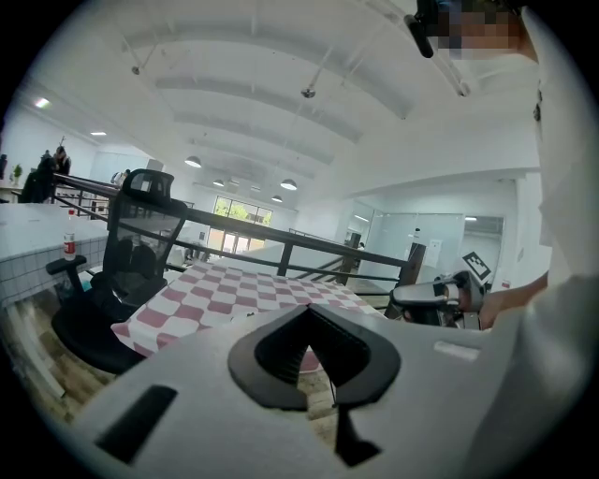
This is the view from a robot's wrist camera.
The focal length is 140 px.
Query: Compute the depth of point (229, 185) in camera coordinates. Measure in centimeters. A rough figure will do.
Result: 545 centimeters
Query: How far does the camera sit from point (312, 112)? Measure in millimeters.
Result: 2645 millimeters
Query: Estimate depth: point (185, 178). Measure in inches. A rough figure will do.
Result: 178 inches
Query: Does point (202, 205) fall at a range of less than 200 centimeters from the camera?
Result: no
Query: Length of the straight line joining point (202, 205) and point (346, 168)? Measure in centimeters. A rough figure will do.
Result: 598 centimeters
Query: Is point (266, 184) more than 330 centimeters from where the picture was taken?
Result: yes
